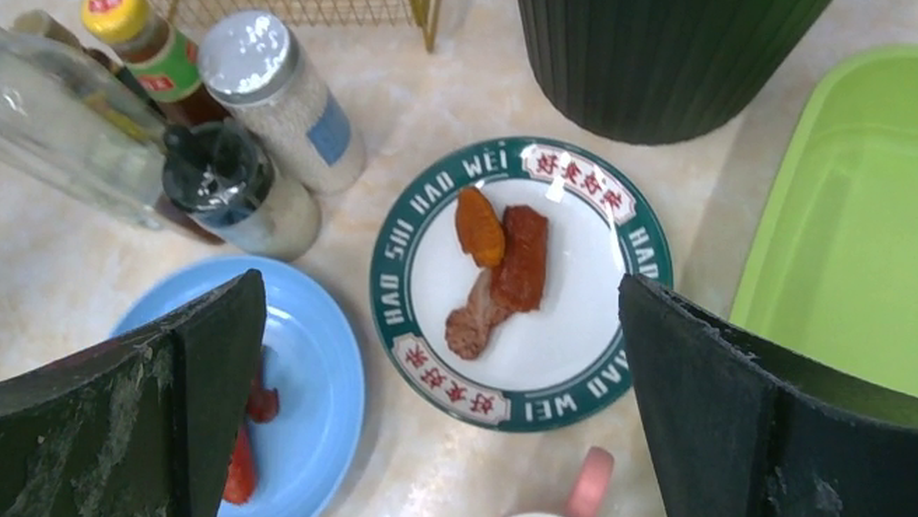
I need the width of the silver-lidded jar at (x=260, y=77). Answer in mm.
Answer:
52 mm.
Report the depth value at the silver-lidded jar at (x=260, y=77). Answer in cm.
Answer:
33.5 cm.
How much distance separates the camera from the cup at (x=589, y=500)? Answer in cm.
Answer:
29.0 cm.
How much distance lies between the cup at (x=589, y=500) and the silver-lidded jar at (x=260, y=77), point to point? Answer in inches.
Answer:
10.9 in.
